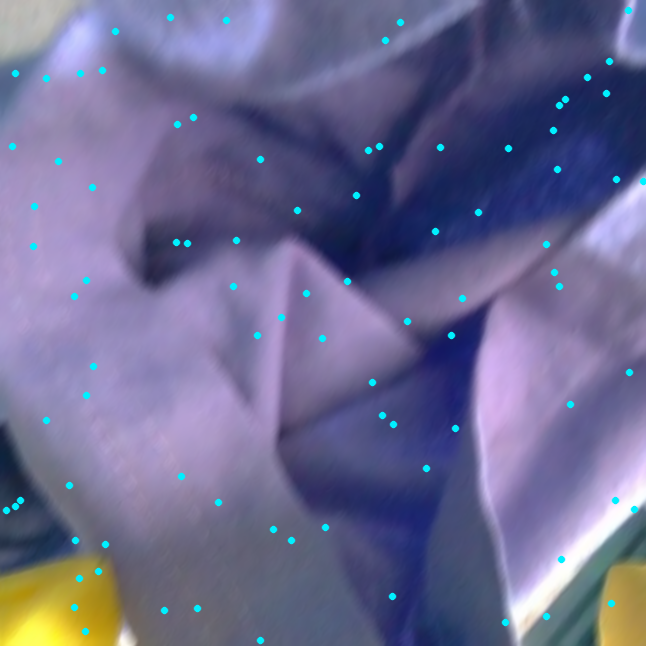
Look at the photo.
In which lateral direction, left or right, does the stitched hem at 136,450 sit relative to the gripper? left
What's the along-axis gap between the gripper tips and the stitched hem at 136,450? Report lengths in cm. 0.6
